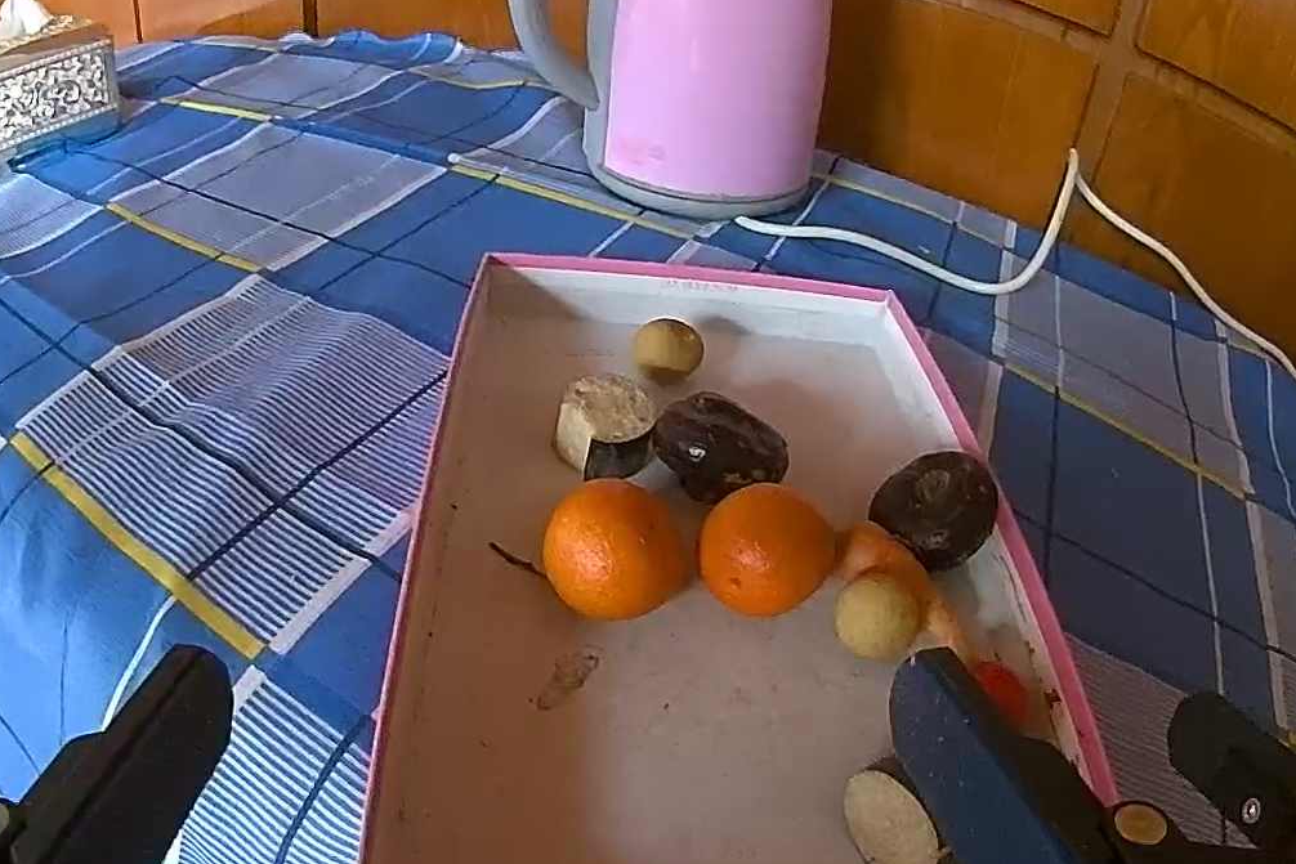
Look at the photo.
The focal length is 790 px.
<question>Verify: width of the orange located at (x=612, y=545) > 0.02 meters? Reply YES or NO.</question>
<answer>YES</answer>
<question>When you look at this photo, can you tell me which of the two, the plaid cloth located at (x=132, y=394) or the orange located at (x=612, y=545), is positioned farther away from the camera that took it?</question>
<answer>the plaid cloth</answer>
